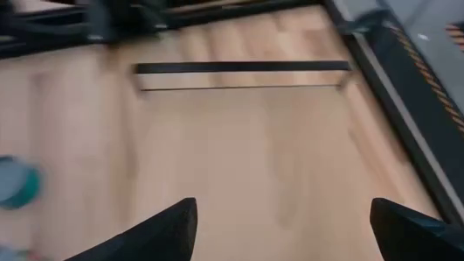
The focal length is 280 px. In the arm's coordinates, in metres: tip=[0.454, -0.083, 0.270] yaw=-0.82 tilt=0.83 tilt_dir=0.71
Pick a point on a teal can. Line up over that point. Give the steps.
Teal can: pixel (12, 176)
Where the gripper would land: (267, 255)
Gap right in the picture ≈ -0.312 m
Gap up in the picture ≈ 0.107 m
Picture right, in the arm's axes = (cos(yaw), sin(yaw)) = (cos(-0.82), sin(-0.82)) = (0.682, -0.731)
Picture up, in the arm's axes = (-sin(yaw), cos(yaw)) = (0.731, 0.682)
Move = gap right * picture right + gap up * picture up = -0.312 * (0.682, -0.731) + 0.107 * (0.731, 0.682) = (-0.135, 0.301) m
Goal = tip + move = (0.454, -0.083) + (-0.135, 0.301) = (0.319, 0.218) m
Distance to move = sqrt((-0.135)^2 + 0.301^2) = 0.330 m
Already lined up (within 0.02 m)? 0.330 >= 0.02, so no
